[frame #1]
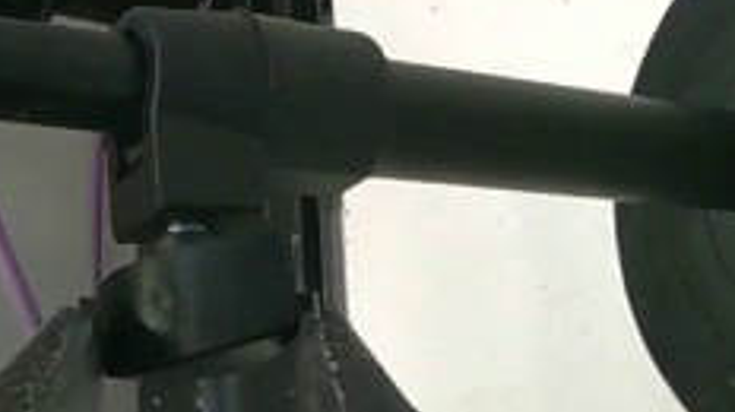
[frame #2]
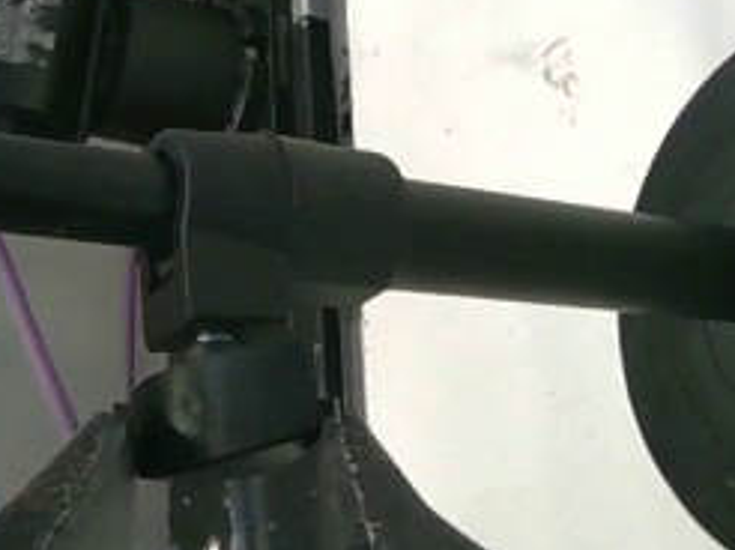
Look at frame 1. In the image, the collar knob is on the left.
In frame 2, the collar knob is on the left.
